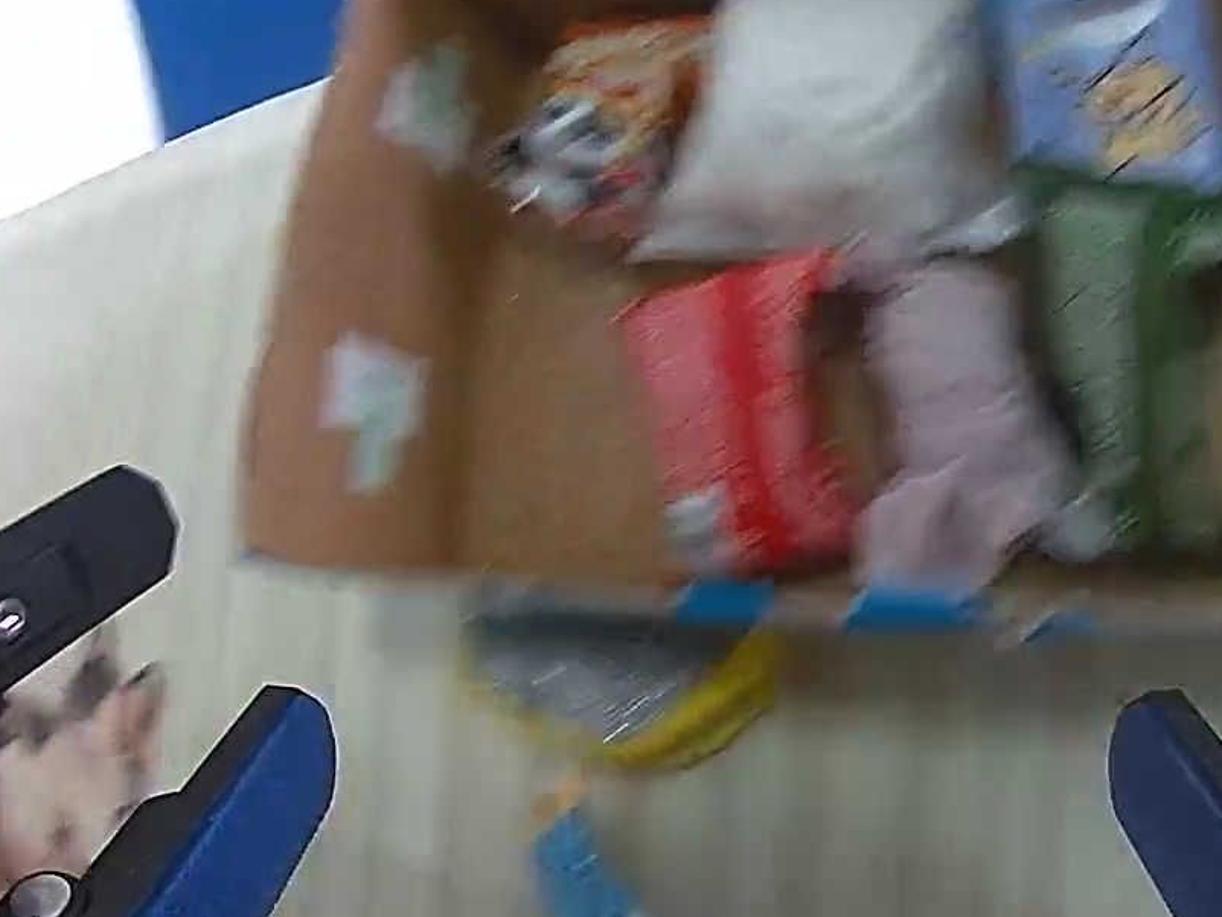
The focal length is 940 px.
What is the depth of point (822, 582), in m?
0.280
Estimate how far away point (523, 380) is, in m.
0.354
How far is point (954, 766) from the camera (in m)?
0.271
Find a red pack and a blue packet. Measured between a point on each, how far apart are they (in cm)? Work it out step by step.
Red pack: at (754, 482), depth ≈ 26.7 cm
Blue packet: at (1102, 35), depth ≈ 25.6 cm
Difference across the image ≈ 17.4 cm
Depth difference = 26.7 − 25.6 = 1.1 cm
Distance = √(difference across the image² + depth difference²) = √(17.4² + 1.1²) = 17.4 cm
